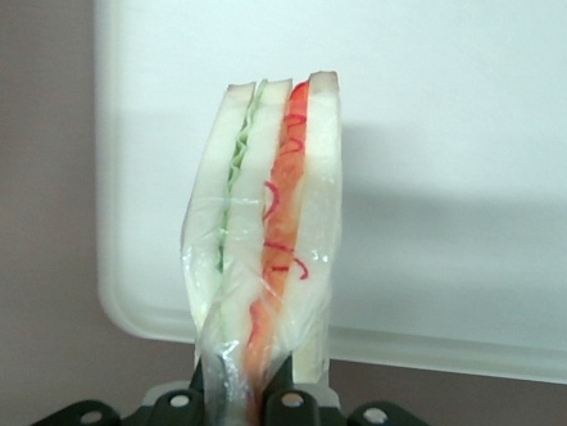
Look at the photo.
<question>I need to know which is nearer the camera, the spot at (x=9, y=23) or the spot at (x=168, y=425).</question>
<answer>It looks like the spot at (x=168, y=425) is nearer.</answer>
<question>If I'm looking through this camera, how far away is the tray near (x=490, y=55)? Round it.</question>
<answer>About 29 cm from the camera.</answer>
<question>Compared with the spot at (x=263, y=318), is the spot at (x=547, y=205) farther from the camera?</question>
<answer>Yep</answer>
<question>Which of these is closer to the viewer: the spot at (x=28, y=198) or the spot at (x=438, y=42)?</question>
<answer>Looks like the spot at (x=438, y=42).</answer>
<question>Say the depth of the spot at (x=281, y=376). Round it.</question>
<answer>That's 13 cm.</answer>
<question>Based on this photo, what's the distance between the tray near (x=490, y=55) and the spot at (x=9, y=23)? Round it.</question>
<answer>roughly 30 cm</answer>
